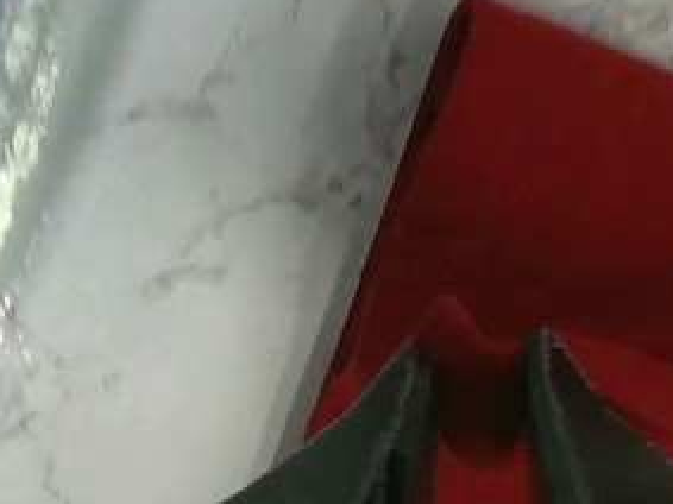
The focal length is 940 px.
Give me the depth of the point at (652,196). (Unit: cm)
19.2 centimeters

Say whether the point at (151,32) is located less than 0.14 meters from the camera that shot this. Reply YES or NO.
NO

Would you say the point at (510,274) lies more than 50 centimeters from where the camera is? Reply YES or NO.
NO

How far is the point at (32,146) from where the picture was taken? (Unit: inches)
7.2 inches

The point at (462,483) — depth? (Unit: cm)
21.4 centimeters

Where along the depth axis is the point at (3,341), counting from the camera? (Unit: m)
0.196 meters

